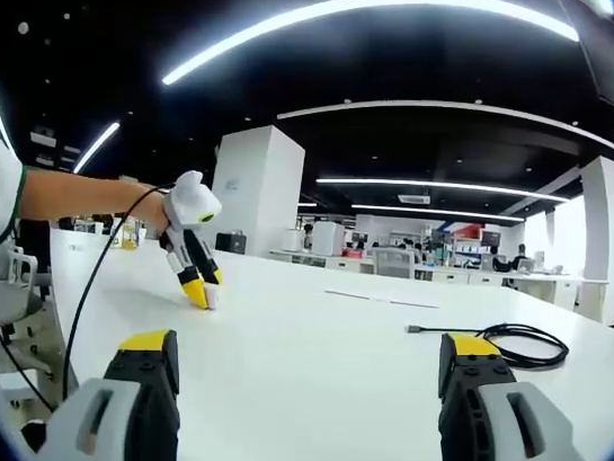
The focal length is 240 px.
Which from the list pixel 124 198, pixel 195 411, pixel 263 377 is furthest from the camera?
pixel 124 198

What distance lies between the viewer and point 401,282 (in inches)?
36.16

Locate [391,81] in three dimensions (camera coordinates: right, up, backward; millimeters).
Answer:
(965, 1710, -2221)

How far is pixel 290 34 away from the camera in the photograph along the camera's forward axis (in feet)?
5.703

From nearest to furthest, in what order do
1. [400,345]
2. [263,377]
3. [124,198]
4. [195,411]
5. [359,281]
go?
[195,411], [263,377], [400,345], [124,198], [359,281]

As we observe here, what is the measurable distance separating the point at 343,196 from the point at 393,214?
1.341m

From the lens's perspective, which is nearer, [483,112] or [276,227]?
[483,112]

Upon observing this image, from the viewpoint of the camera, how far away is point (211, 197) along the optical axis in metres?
0.339

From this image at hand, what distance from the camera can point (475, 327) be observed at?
317 mm

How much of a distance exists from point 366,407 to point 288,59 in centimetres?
282.1

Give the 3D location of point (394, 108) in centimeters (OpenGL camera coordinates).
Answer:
(116.4, 162.2, -271.8)

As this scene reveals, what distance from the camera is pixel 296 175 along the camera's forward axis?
3989 millimetres

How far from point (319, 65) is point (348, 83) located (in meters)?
0.434

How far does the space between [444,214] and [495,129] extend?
308.5 cm

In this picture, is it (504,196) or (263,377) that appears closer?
(263,377)

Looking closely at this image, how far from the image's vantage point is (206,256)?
0.370 m

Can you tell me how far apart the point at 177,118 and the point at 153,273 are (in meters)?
3.850

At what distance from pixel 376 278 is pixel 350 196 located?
4499 millimetres

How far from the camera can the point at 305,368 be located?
0.201 meters

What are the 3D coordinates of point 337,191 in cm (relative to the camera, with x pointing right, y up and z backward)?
(68.7, 89.1, -530.1)

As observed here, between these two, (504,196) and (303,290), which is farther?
(504,196)

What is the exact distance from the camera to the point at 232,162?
3536mm

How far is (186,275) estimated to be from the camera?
12.38 inches
